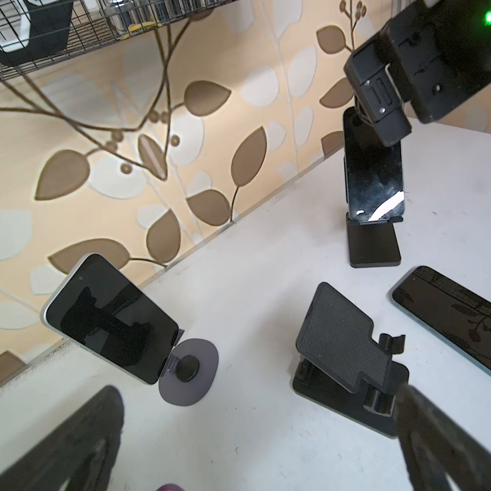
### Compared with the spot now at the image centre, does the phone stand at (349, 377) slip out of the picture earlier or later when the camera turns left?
earlier

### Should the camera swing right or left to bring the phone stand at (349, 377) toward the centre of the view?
right

